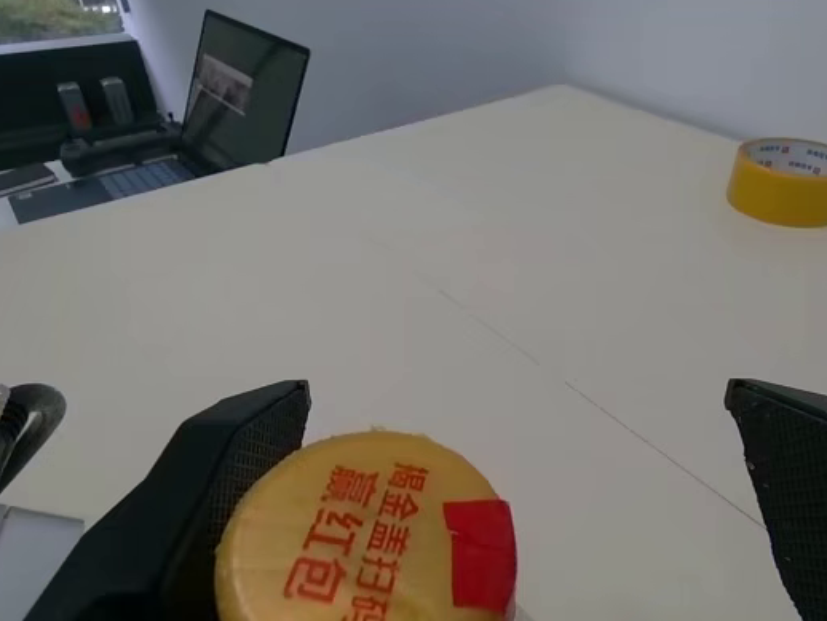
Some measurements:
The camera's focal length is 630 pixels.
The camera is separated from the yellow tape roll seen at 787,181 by 0.464 m.
